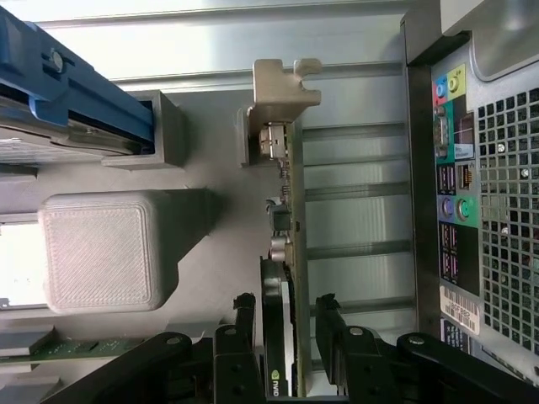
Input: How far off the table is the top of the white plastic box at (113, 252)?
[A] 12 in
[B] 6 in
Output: B
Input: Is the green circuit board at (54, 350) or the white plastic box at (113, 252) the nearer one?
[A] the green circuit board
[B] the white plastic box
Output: B
